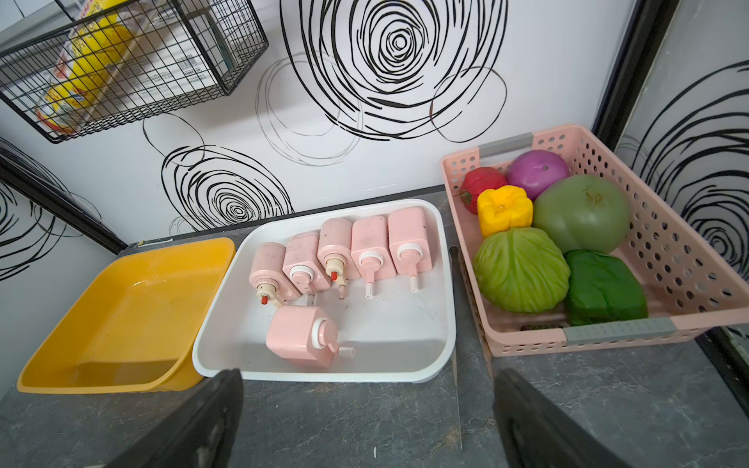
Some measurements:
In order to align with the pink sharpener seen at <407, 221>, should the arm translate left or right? right
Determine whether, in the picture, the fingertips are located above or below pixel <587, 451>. above
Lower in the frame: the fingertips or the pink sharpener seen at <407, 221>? the fingertips
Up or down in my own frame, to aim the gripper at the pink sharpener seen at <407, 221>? down
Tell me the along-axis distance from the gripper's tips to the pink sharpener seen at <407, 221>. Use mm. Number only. 279
